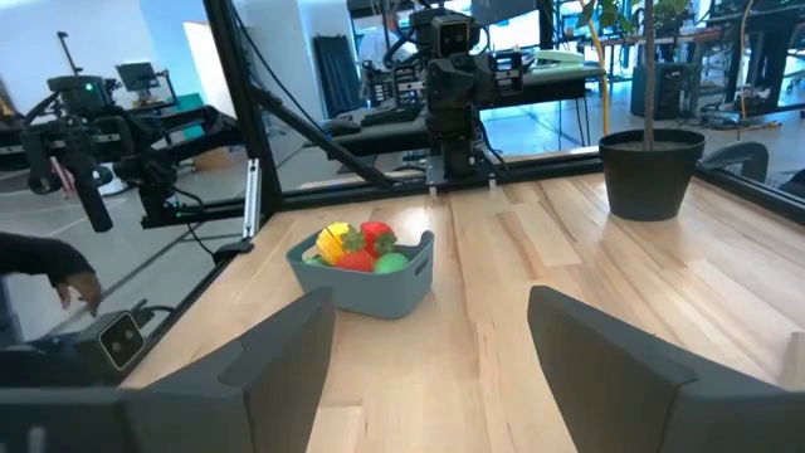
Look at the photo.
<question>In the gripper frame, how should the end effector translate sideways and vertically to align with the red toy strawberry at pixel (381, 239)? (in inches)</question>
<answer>Left by 1.2 inches / down by 4.3 inches</answer>
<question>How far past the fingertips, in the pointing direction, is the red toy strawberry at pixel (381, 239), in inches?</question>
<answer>12.2 inches</answer>
